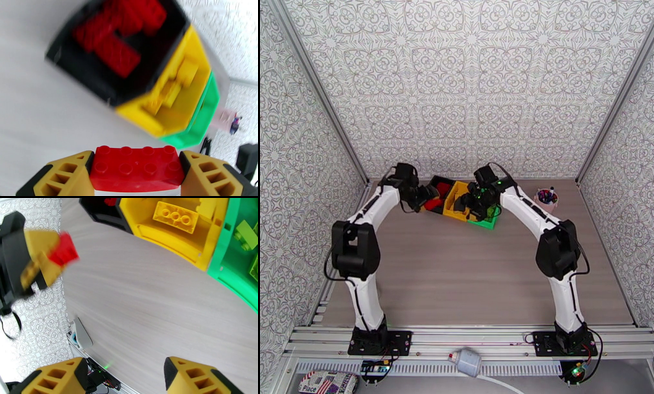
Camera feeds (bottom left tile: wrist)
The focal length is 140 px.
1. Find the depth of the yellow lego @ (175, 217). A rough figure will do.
0.15 metres
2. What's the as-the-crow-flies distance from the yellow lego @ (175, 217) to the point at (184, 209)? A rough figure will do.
0.02 metres
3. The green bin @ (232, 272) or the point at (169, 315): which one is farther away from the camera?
the point at (169, 315)
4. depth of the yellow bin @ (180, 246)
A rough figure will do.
0.15 metres
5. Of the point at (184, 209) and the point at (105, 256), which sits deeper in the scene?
the point at (105, 256)
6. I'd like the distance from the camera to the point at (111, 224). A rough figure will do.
0.22 metres
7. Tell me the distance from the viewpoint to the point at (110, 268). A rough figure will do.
0.30 metres
